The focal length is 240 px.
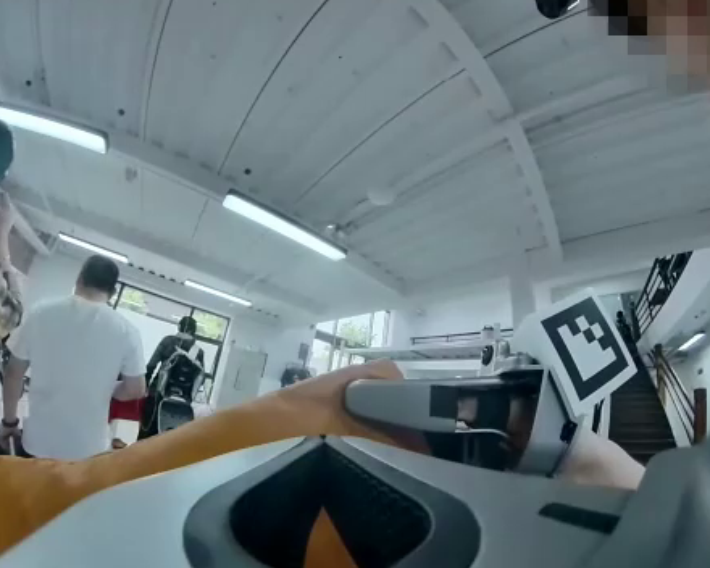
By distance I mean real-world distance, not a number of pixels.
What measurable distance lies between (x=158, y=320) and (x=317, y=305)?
11.427 ft

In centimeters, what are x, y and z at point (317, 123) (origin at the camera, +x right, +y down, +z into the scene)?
(-22.9, -111.1, 152.7)

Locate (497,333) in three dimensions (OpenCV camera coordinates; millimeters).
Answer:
(1218, 390, 1931)

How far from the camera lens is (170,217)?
2449 mm

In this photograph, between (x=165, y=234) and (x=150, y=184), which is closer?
(x=150, y=184)

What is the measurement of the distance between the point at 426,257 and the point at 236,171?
2201 mm

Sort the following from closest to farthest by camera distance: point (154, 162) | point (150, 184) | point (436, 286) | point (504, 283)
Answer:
1. point (154, 162)
2. point (150, 184)
3. point (504, 283)
4. point (436, 286)

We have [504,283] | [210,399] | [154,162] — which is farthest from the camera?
[210,399]

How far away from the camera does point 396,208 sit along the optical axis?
7.290 ft

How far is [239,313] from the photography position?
530.7 centimetres

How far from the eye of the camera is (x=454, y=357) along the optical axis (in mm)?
2632

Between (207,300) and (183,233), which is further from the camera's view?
(207,300)

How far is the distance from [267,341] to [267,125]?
484.6 cm

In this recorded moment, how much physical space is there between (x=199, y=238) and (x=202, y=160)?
1436 mm

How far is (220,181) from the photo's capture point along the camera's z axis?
6.325 ft

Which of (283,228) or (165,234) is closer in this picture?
(283,228)

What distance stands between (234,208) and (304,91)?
3.356 feet

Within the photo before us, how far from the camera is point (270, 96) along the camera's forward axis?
133.4cm

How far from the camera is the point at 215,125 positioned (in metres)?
1.483

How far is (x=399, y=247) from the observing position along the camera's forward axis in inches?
108.99

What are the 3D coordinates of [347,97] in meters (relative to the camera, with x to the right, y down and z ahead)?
(-0.012, -1.169, 1.356)

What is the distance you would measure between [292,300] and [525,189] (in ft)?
12.378

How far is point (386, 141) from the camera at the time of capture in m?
1.618
